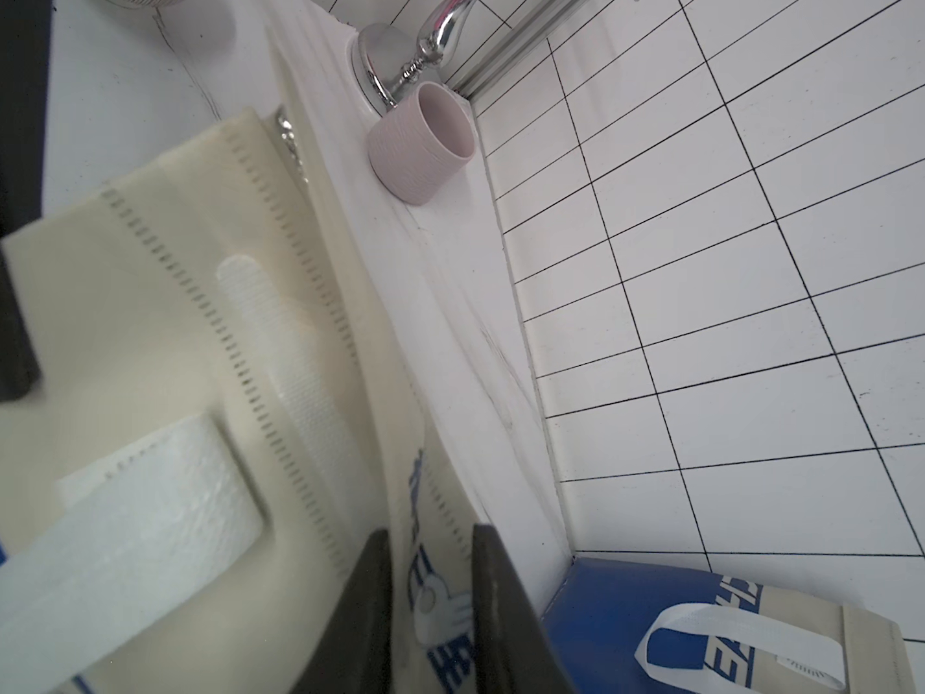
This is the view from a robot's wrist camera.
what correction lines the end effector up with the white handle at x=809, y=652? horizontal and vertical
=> 27.9 cm to the right and 27.0 cm down.
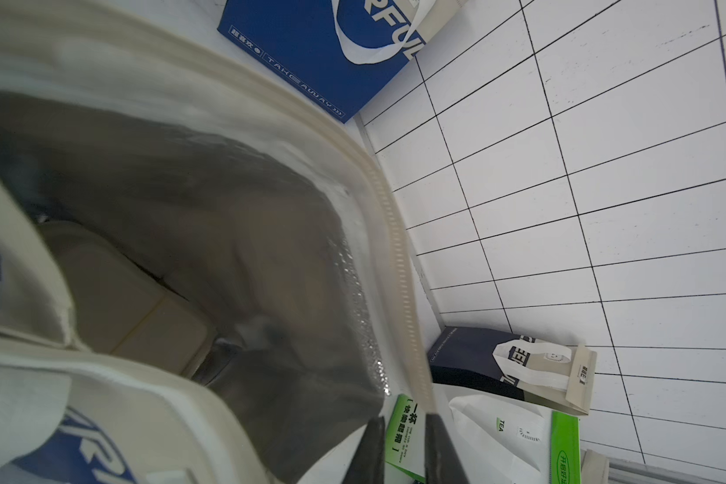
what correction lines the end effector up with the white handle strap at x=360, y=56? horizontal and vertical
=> 6.4 cm to the left and 14.3 cm up.
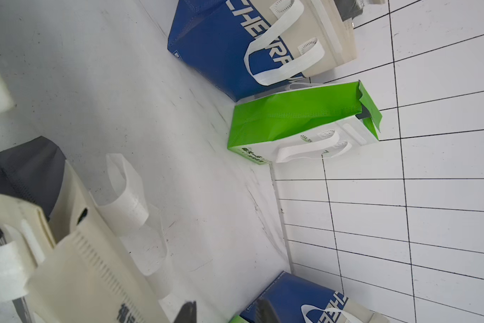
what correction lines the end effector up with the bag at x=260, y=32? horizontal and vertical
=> 4.9 cm to the right and 11.1 cm up.
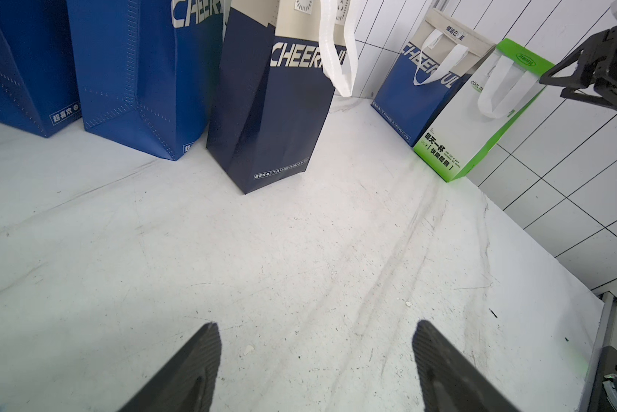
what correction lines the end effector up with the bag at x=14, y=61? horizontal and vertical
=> 27.2 cm to the left and 8.2 cm up.
